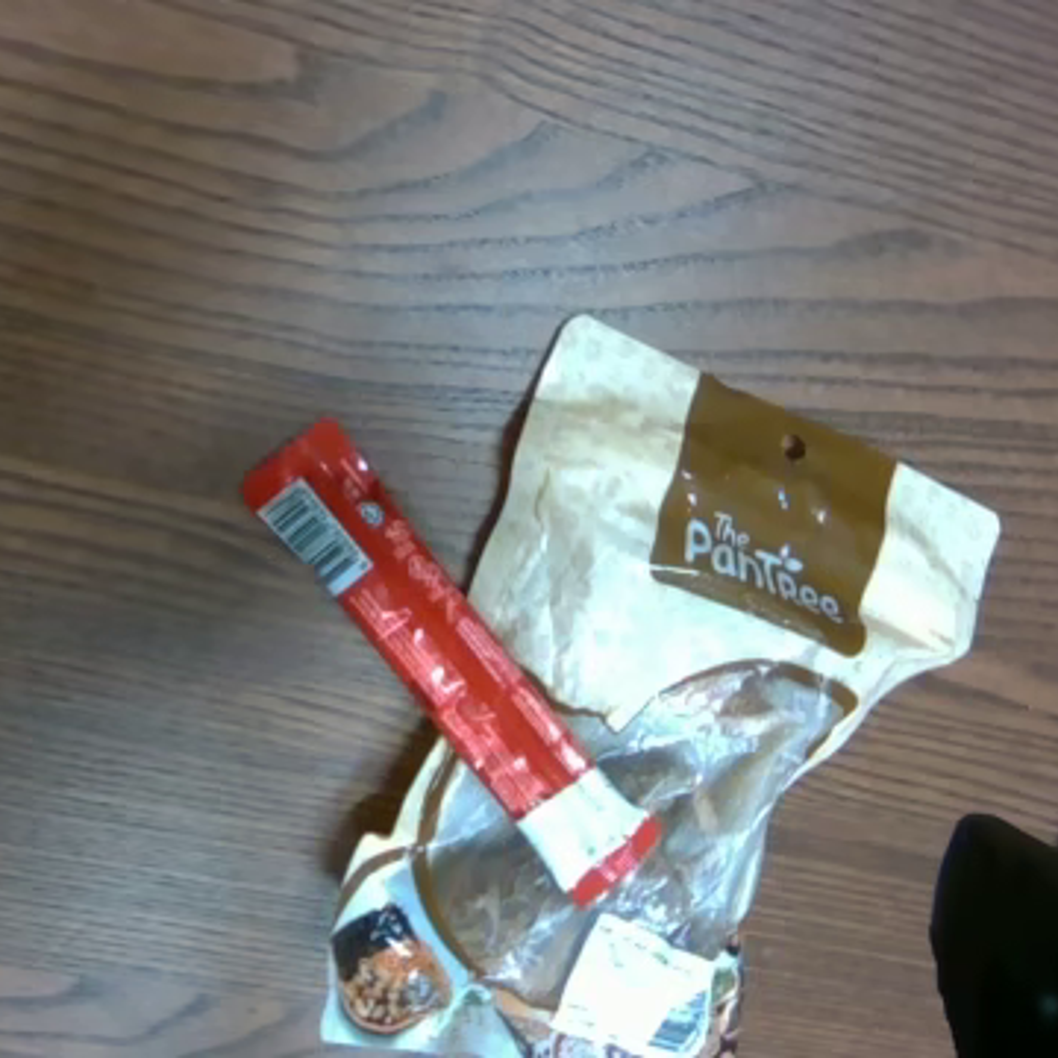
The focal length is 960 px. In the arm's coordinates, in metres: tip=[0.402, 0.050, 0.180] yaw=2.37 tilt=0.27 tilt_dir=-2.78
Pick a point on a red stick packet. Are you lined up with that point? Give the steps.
Red stick packet: at (312, 489)
Where the gripper would land: (336, 518)
Offset right in the picture ≈ -0.007 m
Offset up in the picture ≈ 0.007 m
Picture right, in the arm's axes = (cos(yaw), sin(yaw)) = (cos(2.37), sin(2.37)) = (-0.717, 0.697)
Picture up, in the arm's axes = (-sin(yaw), cos(yaw)) = (-0.697, -0.717)
Move = offset right × picture right + offset up × picture up = -0.007 × (-0.717, 0.697) + 0.007 × (-0.697, -0.717) = (0.000, -0.010) m
Goal = tip + move = (0.402, 0.050) + (0.000, -0.010) = (0.402, 0.040) m
Distance to move = √(0.000² + (-0.010)²) = 0.010 m
Lined up (within 0.02 m)? 0.010 < 0.02, so yes
